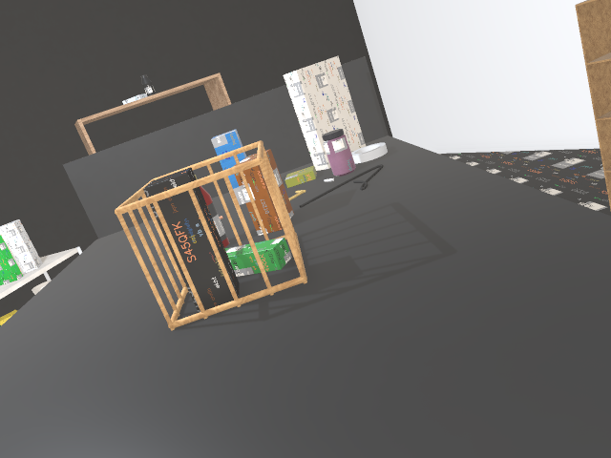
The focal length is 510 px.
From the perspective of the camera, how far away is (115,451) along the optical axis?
0.501 metres

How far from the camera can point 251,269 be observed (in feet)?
2.796

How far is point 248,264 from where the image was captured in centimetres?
85.0

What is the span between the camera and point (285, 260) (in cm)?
84.8

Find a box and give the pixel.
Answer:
(194, 239)

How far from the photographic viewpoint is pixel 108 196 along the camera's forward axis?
5.680ft

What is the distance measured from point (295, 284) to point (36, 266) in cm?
160.0

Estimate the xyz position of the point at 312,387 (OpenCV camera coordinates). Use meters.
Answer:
(0.007, 0.154, 0.490)

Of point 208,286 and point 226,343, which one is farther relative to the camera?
point 208,286

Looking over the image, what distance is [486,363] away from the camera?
438 millimetres

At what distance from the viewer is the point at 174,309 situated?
0.785 metres

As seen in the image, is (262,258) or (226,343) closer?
(226,343)

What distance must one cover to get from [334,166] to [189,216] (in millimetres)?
671

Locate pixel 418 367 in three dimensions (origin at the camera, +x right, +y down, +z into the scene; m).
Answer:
(0.104, 0.127, 0.464)

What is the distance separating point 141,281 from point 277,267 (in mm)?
367

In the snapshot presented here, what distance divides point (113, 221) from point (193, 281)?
3.680 ft

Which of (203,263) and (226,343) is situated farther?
(203,263)

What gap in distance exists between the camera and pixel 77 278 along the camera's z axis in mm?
1269
